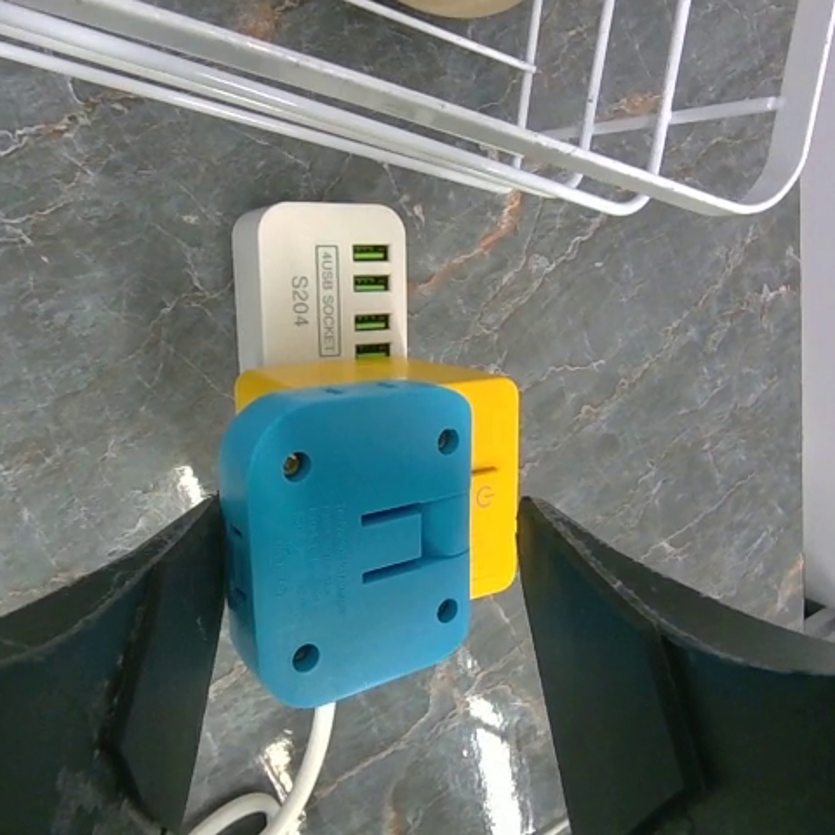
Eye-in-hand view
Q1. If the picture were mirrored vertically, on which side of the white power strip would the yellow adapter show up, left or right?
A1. right

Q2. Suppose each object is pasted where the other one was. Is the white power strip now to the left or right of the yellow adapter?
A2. right

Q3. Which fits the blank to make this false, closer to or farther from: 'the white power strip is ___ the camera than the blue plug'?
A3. closer to

